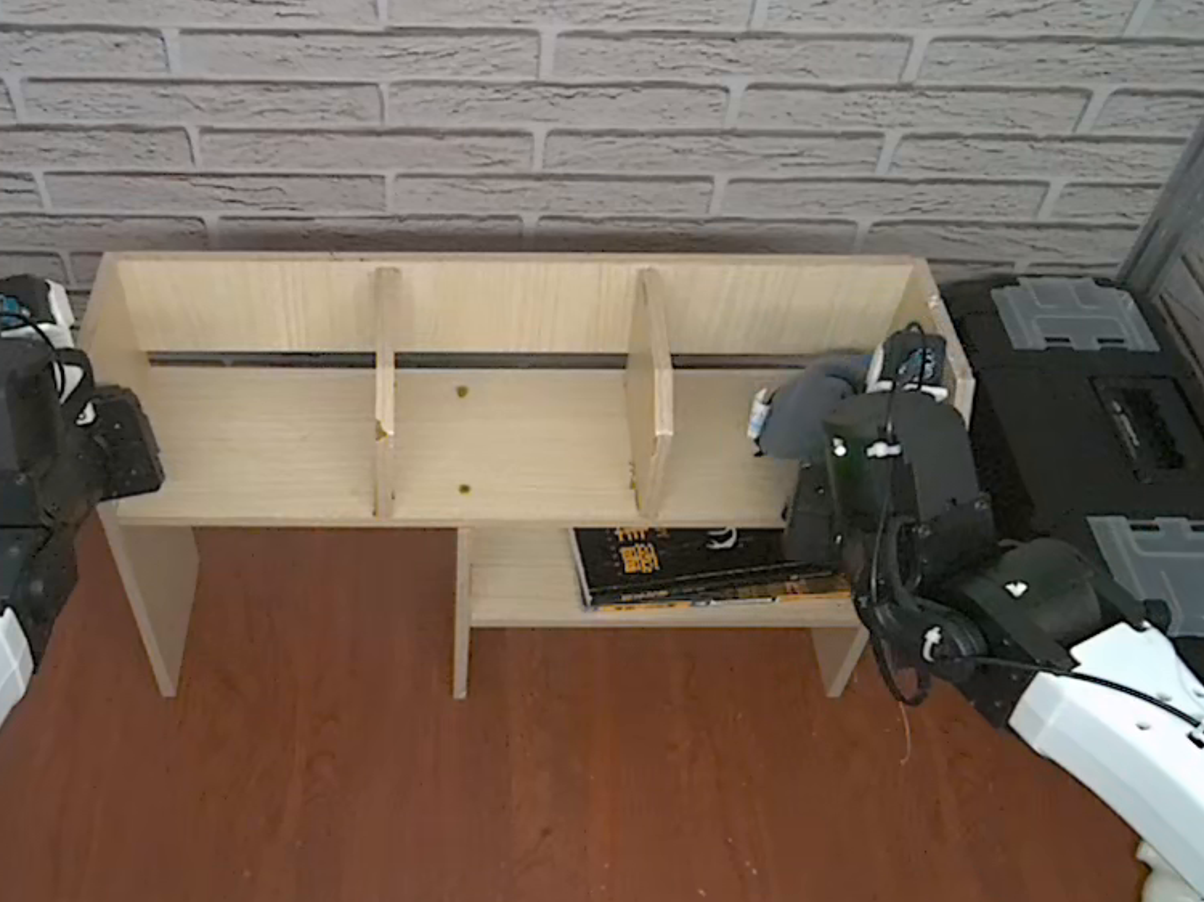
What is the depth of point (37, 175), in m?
1.066
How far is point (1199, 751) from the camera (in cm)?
47.9
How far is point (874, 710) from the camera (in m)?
1.006
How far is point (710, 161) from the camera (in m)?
1.054
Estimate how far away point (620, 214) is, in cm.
110.1
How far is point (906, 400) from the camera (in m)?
0.591
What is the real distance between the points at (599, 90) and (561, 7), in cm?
8.6
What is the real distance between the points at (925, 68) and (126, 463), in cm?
74.4
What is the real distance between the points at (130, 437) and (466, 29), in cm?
47.2
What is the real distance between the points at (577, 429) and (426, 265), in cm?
16.6
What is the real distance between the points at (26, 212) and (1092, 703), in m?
0.982
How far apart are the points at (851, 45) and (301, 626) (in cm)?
68.5
